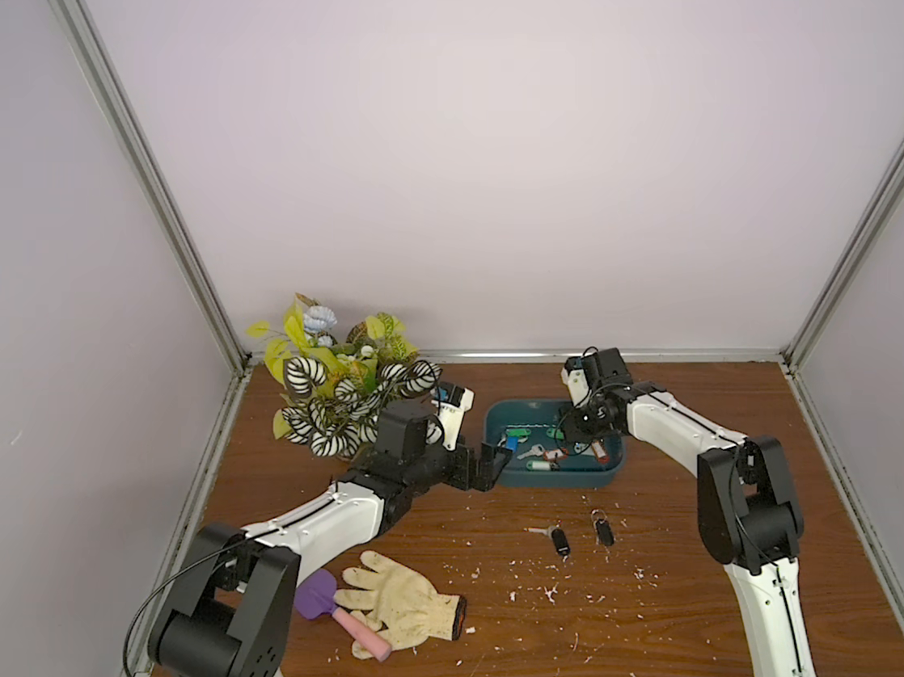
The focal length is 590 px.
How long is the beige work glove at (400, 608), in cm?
20.4
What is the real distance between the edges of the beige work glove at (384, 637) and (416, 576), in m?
0.100
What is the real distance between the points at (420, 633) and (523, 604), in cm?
16.2
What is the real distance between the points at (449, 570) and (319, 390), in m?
0.352
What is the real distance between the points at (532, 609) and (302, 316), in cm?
58.5
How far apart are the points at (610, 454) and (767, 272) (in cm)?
45.9
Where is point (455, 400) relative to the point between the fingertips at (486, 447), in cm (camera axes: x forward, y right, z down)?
-10.0, -4.3, -7.2
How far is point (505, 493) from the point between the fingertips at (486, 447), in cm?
14.6
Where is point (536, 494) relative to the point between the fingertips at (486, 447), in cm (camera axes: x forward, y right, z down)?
11.9, 8.9, 9.1
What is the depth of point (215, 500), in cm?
104.6
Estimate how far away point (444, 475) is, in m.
0.814
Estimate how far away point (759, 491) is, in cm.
68.1
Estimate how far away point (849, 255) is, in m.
1.052
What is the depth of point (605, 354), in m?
0.893
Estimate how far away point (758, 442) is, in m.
0.651
